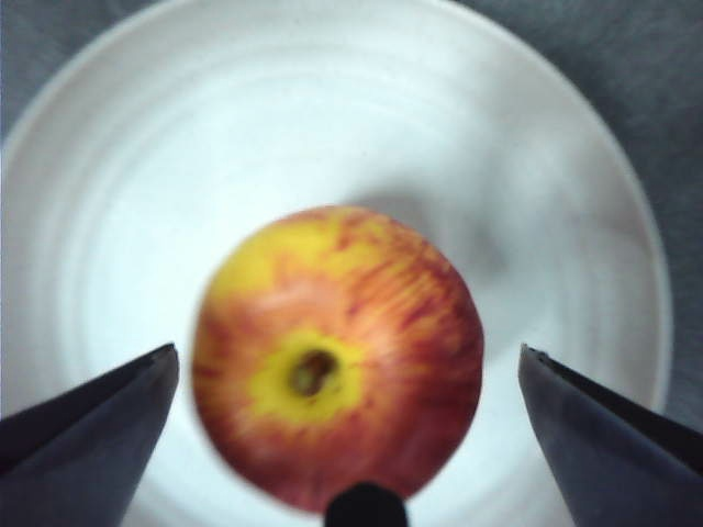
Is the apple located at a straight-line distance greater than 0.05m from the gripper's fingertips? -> Nope
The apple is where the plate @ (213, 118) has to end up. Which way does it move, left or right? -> Right
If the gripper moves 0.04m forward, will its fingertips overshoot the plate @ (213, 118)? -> Nope
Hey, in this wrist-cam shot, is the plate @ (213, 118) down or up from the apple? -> Up
